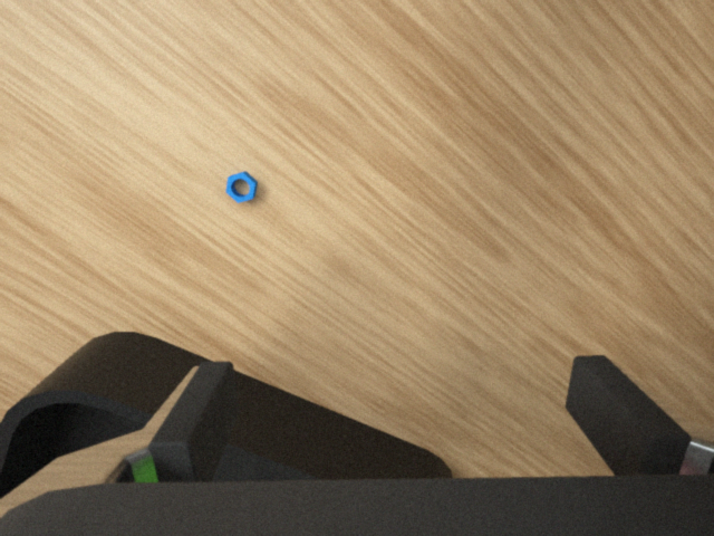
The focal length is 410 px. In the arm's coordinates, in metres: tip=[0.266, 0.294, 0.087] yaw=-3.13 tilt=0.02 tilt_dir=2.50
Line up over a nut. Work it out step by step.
Nut: at (235, 193)
Spot straight below the gripper: (373, 243)
Error right in the picture ≈ -0.067 m
Error up in the picture ≈ 0.028 m
Picture right, in the arm's axes = (cos(yaw), sin(yaw)) = (cos(-3.13), sin(-3.13)) = (-1.000, -0.012)
Picture up, in the arm's axes = (-sin(yaw), cos(yaw)) = (0.012, -1.000)
Move = error right × picture right + error up × picture up = -0.067 × (-1.000, -0.012) + 0.028 × (0.012, -1.000) = (0.067, -0.027) m
New position = tip + move = (0.266, 0.294) + (0.067, -0.027) = (0.333, 0.267) m
Length of the move = √(0.067² + (-0.027)²) = 0.072 m
Lined up before moving (within 0.02 m)? 0.072 ≥ 0.02, so no
